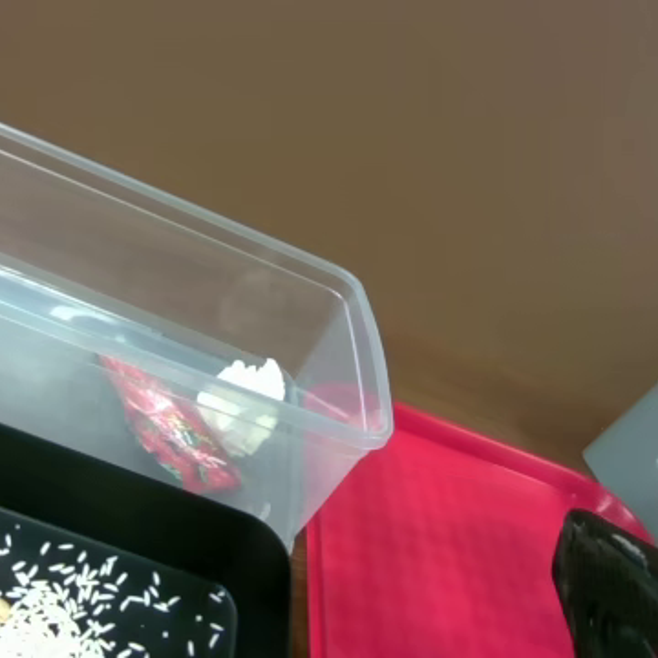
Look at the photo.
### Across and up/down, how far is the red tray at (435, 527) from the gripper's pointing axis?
Right 10.8 cm, down 21.5 cm.

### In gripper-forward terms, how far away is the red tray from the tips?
22.2 cm.

